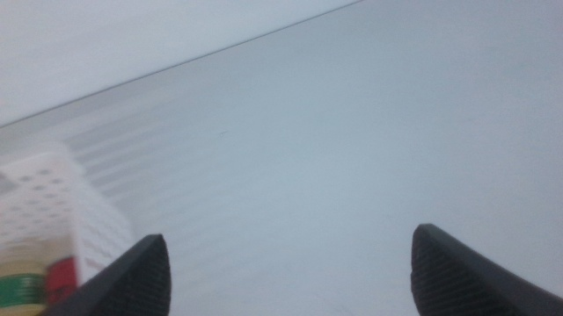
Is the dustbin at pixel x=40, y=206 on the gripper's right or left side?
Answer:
left
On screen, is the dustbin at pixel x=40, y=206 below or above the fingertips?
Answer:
above
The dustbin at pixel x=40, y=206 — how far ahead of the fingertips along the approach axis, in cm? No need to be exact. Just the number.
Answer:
21
